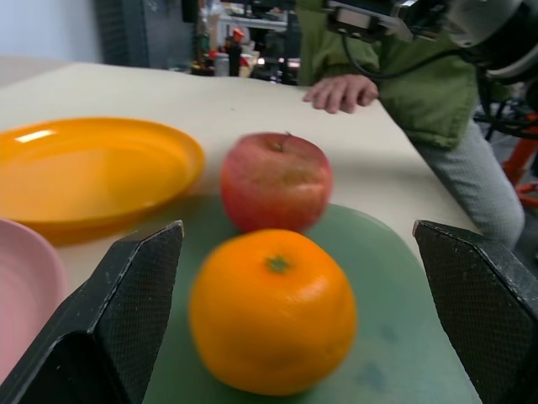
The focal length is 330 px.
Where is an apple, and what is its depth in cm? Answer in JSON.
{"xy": [275, 174], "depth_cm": 20.0}
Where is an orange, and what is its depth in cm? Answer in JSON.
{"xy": [273, 311], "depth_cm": 12.5}
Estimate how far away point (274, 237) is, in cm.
15.5
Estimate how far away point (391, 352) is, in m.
0.176
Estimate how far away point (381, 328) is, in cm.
18.8
